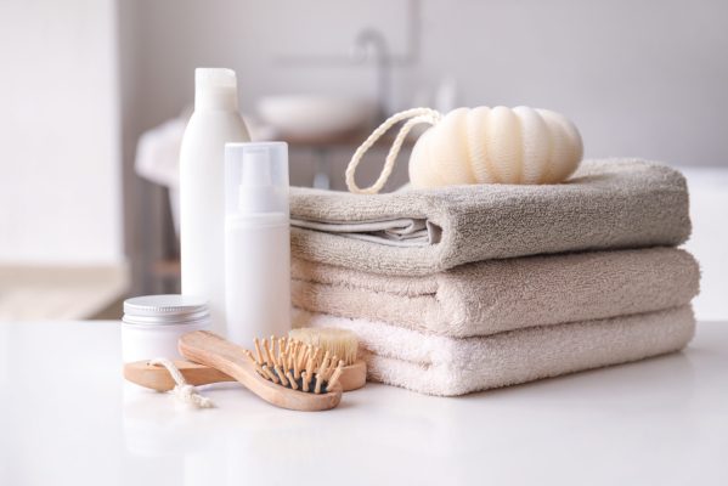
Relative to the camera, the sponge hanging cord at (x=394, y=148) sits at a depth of 116 cm.
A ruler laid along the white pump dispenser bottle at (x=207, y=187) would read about 19 cm.
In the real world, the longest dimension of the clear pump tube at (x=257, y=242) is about 15 cm.
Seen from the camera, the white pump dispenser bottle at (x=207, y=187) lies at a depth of 110 cm.
